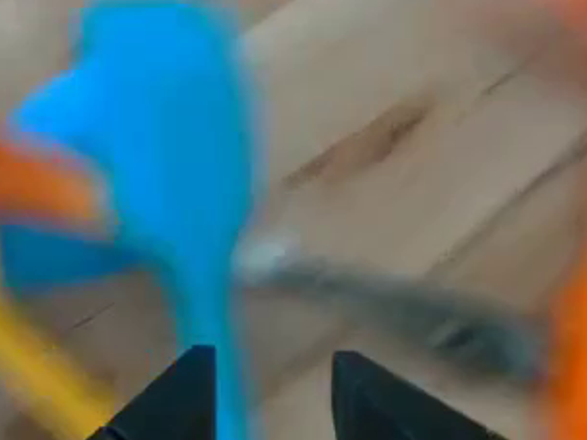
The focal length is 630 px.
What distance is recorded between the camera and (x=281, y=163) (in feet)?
0.629

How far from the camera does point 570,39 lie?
0.231m

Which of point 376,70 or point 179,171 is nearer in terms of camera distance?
point 179,171

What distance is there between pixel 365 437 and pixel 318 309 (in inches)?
4.16

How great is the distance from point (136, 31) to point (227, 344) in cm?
7.9

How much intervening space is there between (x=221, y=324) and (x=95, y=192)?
0.147 feet

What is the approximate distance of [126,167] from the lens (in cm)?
14.7

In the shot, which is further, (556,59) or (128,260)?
(556,59)

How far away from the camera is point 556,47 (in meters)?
0.229

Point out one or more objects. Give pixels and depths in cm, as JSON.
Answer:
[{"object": "teal spatula", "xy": [167, 146], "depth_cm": 15.0}]

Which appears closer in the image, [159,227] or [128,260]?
[159,227]

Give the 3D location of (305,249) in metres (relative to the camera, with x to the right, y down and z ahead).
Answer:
(0.003, 0.009, 0.190)

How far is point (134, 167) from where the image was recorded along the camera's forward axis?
0.484 ft

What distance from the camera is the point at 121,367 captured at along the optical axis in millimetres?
168

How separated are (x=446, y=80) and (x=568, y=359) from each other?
9.6 cm

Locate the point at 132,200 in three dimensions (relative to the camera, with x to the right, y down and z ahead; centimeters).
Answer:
(-3.9, -0.5, 14.7)

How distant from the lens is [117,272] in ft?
0.561

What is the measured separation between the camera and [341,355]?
10.3cm
